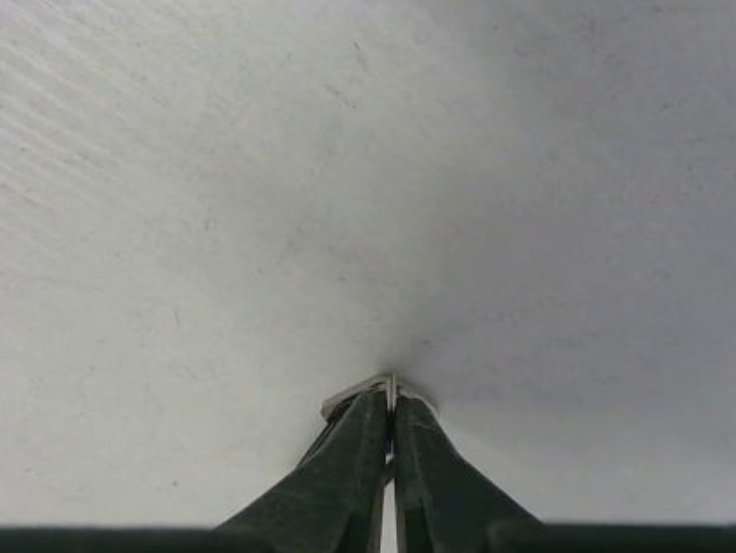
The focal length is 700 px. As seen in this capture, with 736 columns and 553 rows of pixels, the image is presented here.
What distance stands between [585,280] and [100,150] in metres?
0.089

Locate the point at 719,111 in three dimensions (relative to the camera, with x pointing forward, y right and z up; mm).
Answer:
(107, 54, 26)

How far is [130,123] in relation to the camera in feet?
0.383

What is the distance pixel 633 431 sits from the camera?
158mm

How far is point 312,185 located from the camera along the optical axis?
4.79 inches

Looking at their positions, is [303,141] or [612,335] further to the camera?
[612,335]

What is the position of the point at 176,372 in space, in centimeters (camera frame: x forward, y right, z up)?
(15.6, -4.2, -2.1)

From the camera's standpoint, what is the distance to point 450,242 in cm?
12.7

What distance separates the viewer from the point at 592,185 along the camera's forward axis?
0.385 ft

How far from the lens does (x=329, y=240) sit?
0.129m

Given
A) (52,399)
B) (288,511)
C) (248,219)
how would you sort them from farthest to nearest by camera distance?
(52,399), (248,219), (288,511)

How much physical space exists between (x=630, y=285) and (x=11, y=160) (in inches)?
4.43

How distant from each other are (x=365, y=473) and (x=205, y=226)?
2.26 inches

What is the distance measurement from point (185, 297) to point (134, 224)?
0.018 meters

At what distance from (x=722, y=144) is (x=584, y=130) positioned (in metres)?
0.023

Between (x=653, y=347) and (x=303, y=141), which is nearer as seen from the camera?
(x=303, y=141)

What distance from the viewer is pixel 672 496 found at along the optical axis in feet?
0.571

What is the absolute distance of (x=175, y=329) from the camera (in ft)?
0.481

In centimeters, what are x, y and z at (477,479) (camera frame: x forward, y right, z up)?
(9.2, 1.5, -2.7)

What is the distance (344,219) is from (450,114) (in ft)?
0.089

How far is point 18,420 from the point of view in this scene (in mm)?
172

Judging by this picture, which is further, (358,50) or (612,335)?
(612,335)

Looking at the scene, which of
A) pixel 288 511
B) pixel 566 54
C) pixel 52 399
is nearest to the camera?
pixel 288 511
